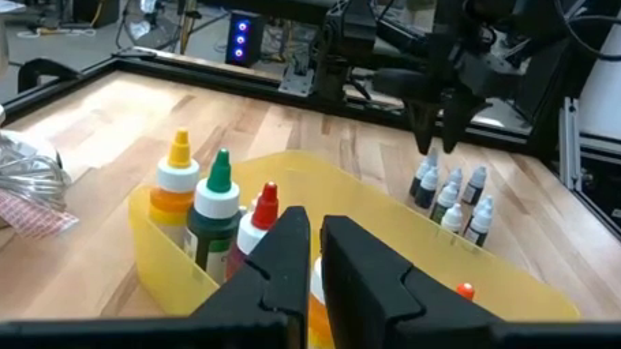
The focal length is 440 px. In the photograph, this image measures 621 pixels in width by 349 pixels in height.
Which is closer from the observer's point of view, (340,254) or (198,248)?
(340,254)

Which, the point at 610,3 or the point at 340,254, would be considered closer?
the point at 340,254

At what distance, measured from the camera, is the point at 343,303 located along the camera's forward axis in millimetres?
83

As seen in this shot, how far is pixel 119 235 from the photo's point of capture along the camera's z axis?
39.7cm

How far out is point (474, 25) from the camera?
18.23 inches

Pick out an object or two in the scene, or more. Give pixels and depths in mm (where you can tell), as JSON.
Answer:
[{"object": "tray", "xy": [523, 297], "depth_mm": 328}, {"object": "white-capped group", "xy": [449, 196]}]

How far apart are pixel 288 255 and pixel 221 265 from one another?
231 millimetres

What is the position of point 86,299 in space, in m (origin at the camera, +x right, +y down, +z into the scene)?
(-0.169, 0.094, 0.326)

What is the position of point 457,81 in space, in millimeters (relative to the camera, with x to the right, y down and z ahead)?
(155, -99, 474)

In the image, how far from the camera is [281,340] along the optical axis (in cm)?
3.6

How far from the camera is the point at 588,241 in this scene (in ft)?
1.85

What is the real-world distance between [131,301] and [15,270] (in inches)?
3.83

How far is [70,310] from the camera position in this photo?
1.030 feet

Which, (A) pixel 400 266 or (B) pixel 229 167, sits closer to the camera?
(A) pixel 400 266

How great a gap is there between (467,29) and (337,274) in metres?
0.44

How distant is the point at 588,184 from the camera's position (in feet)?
2.59

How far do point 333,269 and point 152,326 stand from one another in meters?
0.06

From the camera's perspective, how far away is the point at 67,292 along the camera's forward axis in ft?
1.07
